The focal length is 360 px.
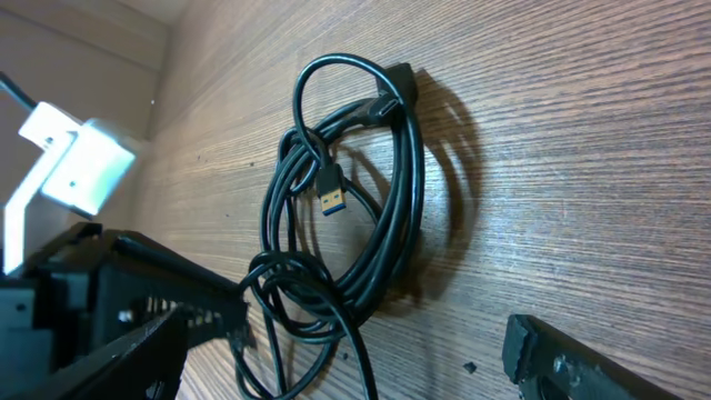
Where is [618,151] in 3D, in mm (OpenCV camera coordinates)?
(91, -16, 122)

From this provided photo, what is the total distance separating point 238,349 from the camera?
272 millimetres

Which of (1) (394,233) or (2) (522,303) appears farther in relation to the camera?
(1) (394,233)

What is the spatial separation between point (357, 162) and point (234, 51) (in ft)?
1.014

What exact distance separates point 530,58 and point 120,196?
2.679 ft

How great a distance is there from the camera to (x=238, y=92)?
0.406m

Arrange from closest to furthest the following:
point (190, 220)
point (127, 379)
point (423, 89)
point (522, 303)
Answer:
point (127, 379) < point (522, 303) < point (423, 89) < point (190, 220)

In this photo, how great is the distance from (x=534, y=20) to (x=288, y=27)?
0.813 ft

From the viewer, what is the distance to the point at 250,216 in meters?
0.323

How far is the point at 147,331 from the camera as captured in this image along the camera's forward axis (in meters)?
0.078

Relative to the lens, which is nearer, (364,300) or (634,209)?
(634,209)

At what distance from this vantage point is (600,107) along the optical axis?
0.423 ft

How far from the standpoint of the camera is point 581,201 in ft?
0.420

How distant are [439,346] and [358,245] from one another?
73mm

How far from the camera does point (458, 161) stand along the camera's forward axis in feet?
0.558

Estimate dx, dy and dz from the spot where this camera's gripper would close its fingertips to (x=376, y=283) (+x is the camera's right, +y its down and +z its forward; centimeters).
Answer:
(1.1, 0.3, 6.7)

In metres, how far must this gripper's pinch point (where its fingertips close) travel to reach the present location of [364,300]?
0.072

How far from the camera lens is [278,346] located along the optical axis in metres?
0.247

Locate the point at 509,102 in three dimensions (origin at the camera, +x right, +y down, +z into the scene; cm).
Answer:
(6.9, -4.2, 15.6)

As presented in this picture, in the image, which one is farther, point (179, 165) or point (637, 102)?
point (179, 165)

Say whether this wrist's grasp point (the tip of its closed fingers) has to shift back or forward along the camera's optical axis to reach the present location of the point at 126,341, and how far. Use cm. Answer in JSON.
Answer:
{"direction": "back", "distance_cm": 2.1}

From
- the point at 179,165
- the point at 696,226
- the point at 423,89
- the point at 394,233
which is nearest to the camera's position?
the point at 696,226

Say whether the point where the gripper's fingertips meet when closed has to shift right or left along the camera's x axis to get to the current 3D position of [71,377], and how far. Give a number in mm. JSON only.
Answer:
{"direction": "left", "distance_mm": 47}

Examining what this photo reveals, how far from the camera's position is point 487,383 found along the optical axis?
5.54 inches

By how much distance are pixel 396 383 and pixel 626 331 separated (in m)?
0.101

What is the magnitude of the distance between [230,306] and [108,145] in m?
0.101

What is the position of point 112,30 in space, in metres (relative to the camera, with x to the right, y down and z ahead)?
(-0.501, -0.354, 0.747)
